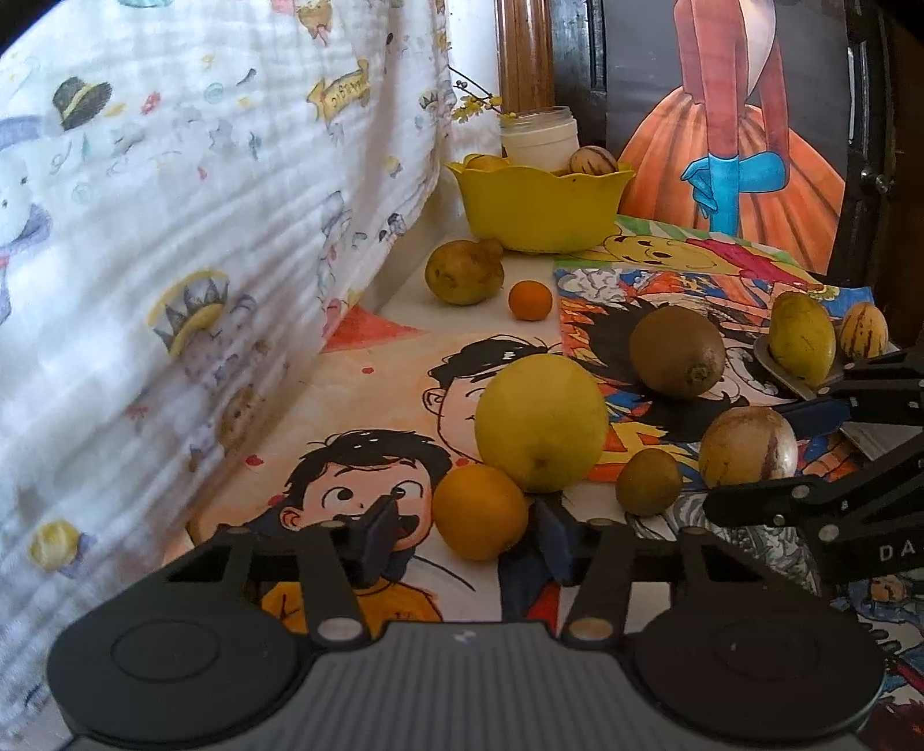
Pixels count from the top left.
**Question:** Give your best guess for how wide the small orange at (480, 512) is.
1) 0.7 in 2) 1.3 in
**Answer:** 2)

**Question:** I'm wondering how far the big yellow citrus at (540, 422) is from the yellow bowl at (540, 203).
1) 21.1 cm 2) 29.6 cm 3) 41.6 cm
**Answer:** 2)

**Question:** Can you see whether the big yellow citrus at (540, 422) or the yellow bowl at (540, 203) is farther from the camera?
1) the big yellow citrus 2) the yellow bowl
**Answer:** 2)

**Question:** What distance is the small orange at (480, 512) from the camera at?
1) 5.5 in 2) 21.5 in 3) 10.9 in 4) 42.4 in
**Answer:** 1)

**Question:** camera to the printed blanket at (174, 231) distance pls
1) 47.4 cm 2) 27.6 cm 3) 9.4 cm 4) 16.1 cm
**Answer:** 3)

